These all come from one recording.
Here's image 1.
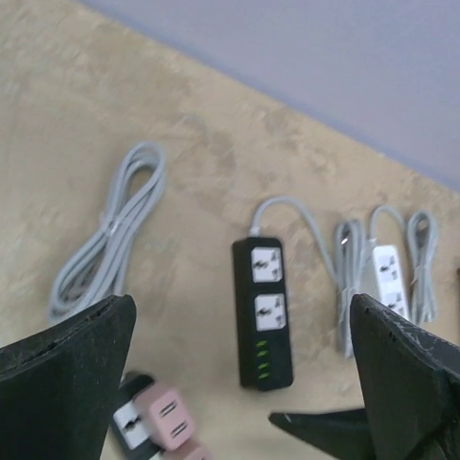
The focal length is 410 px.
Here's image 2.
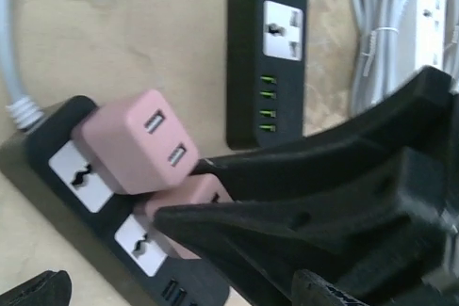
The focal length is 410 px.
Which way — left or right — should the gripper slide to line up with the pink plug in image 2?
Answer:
left
